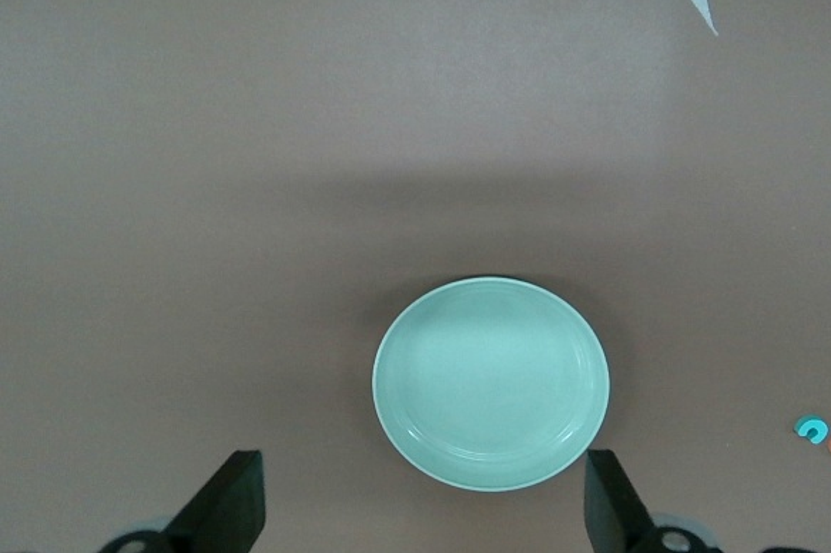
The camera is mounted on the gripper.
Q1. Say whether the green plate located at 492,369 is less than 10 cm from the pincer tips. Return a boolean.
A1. false

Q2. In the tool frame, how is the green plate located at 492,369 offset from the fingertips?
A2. 3.7 cm to the right; 6.4 cm down; 30.7 cm forward

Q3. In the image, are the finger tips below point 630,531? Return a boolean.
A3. false

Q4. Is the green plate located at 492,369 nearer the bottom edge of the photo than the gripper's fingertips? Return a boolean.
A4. false

